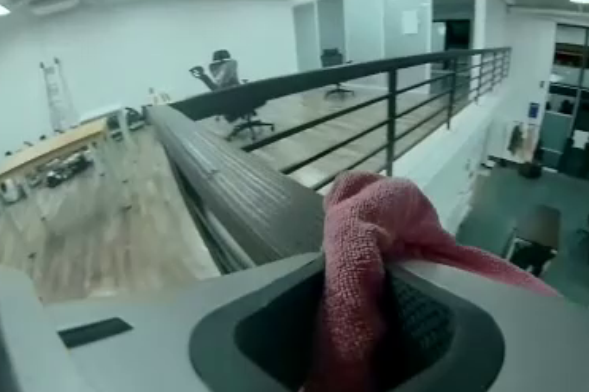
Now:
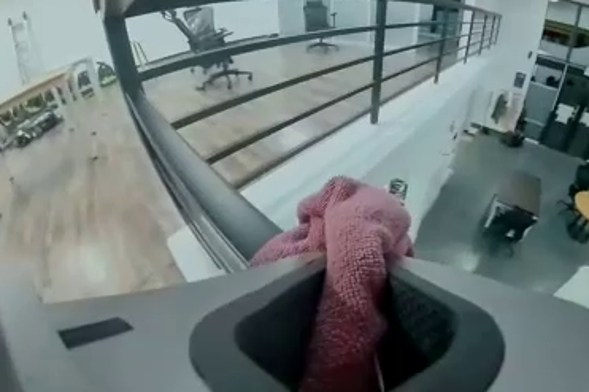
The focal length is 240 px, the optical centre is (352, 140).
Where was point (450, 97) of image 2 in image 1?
[463, 142]
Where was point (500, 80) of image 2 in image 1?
[515, 111]
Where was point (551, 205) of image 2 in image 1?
[571, 235]
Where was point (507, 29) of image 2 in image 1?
[517, 60]
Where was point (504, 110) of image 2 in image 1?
[520, 141]
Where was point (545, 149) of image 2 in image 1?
[563, 178]
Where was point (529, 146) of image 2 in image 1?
[547, 176]
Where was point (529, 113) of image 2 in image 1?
[545, 142]
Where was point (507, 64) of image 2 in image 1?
[520, 94]
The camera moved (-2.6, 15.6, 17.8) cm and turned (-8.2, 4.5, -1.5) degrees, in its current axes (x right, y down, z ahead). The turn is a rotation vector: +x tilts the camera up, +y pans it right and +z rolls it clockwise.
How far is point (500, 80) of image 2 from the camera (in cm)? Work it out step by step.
In image 1: (515, 111)
Lens distortion: too large to triangulate
Depth ≈ 726.0 cm
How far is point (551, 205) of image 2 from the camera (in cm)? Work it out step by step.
In image 1: (571, 235)
Lens distortion: too large to triangulate
Depth ≈ 506.8 cm
